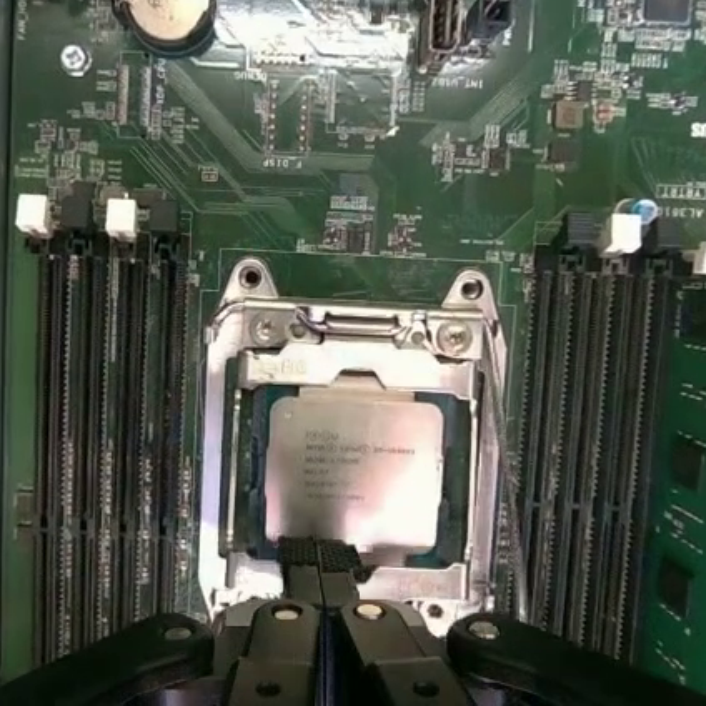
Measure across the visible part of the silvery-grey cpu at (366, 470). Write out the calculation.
Real span: about 4.4 cm
Opposite edges: (267, 461), (441, 478)
Span in pixels = sqrt((441 - 267)^2 + (478 - 461)^2) = 175 px
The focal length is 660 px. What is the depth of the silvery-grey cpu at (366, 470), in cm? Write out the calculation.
Depth = focal length * real span / span in pixels = 660 * 4.4 / 175 = 16.6 cm
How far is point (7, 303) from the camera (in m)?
0.17
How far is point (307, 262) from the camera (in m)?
0.17
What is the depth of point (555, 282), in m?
0.17
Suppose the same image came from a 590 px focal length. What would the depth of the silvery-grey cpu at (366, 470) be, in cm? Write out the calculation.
Depth = focal length * real span / span in pixels = 590 * 4.4 / 175 = 14.8 cm
